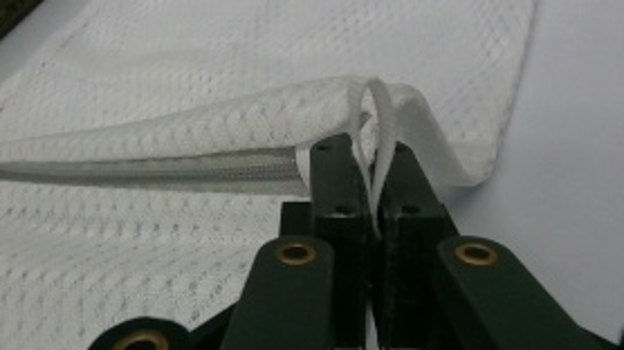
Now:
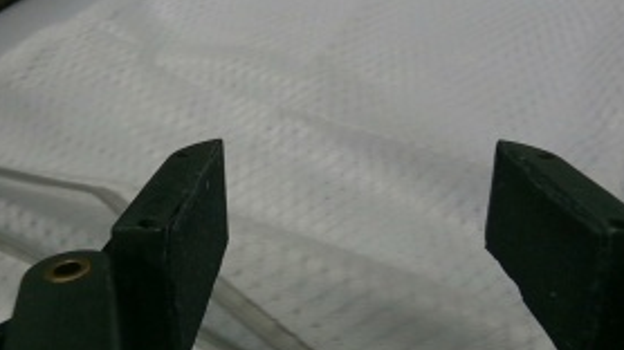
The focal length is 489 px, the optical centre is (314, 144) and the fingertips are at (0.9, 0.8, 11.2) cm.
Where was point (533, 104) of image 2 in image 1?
[426, 44]
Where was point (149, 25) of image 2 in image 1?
[90, 51]
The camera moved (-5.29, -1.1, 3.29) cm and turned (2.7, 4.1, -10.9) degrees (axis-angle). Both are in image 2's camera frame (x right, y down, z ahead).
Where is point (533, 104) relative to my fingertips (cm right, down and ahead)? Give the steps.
In image 1: (426, 44)
Lens distortion: small
Corrected for the turn = (426, 44) rotated by (-2.7, -4.1, 10.9) degrees = (403, 88)
Shift in x = 403 - 533 = -130 px
Pixels from centre = 403 - 314 = 89 px
Depth = (focal length · move right - pixels from centre · move ahead) / shift = (489 · (-5.29) - 89 · 3.29) / (-130) = (-2586.81 - 292.81) / (-130) = -2879.62 / (-130) = 22.2 cm
Right of the camera = (x - centre x) · depth / focal length = (533 - 314) · 22.2 / 489 = 9.9 cm
Down from the camera = (y - centre y) · depth / focal length = (104 - 144) · 22.2 / 489 = -1.8 cm
From the fingertips = (right, down, depth) - fingertips = (9.9, -1.8, 22.2) - (0.9, 0.8, 11.2) = (9.0, -2.6, 11.0) cm
Would closing now pinch that exact spot? no
